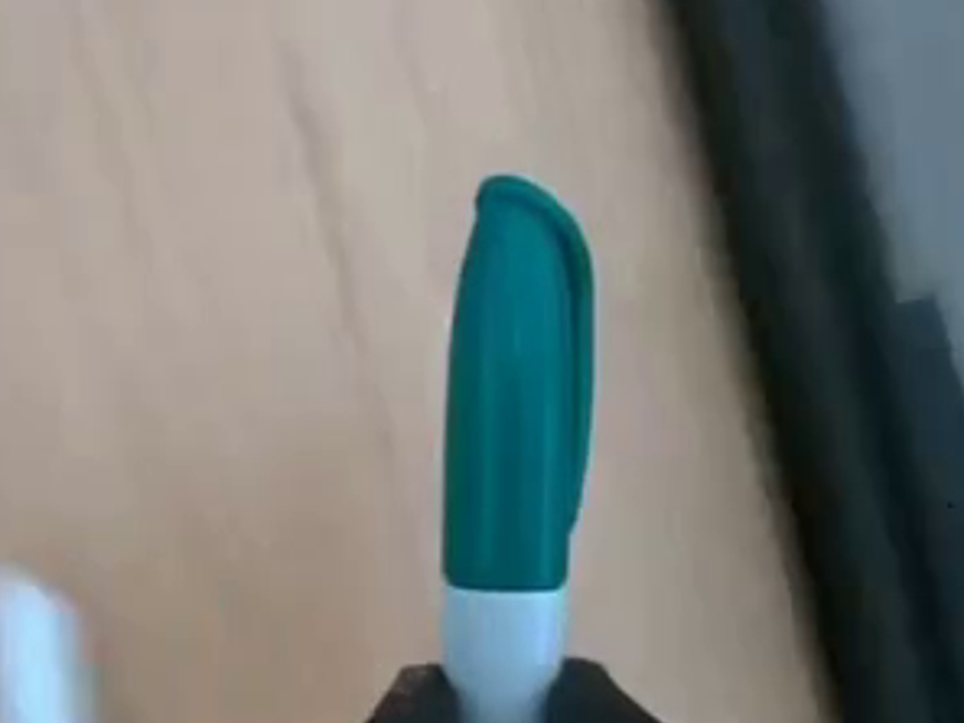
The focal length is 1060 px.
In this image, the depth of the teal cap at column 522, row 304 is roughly 9 centimeters.
